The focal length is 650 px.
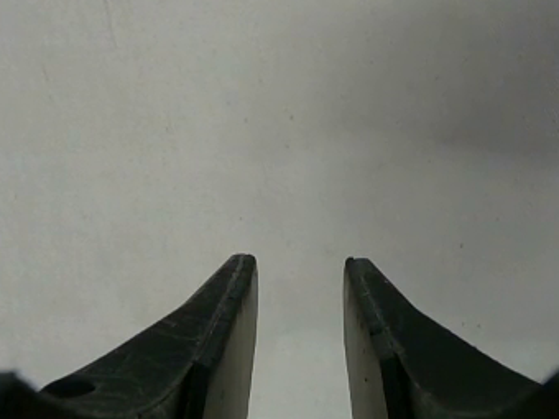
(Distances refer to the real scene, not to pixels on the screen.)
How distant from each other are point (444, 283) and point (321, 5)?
0.297ft

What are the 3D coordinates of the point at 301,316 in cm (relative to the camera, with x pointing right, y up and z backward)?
(0.7, -3.5, -21.3)

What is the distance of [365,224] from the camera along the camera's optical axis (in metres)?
0.194

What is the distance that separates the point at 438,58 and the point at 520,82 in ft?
0.074

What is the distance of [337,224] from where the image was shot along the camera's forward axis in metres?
0.196

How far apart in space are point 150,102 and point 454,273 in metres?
0.104

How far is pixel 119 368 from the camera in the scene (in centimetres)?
8.4

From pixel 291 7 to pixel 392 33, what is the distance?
1.08 inches

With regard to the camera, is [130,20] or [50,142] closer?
[130,20]

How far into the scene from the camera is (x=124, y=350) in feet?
0.301

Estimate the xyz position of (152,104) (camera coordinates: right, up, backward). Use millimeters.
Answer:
(-37, 31, -191)

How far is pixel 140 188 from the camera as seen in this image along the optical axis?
204 mm

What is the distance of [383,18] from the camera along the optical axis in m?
0.167

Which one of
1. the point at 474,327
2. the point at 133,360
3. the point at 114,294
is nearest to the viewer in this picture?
the point at 133,360

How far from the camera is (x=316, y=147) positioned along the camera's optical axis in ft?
0.611

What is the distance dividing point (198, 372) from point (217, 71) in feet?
0.381

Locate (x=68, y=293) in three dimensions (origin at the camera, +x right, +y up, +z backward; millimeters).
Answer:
(-73, -29, -228)

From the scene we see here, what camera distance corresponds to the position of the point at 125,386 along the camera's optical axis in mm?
76

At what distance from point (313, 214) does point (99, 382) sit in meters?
0.124

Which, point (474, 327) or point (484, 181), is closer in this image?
point (484, 181)

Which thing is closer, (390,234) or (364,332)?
(364,332)

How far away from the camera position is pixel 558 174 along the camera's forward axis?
175 mm

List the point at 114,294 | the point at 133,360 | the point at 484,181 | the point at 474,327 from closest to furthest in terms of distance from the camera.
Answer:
1. the point at 133,360
2. the point at 484,181
3. the point at 474,327
4. the point at 114,294
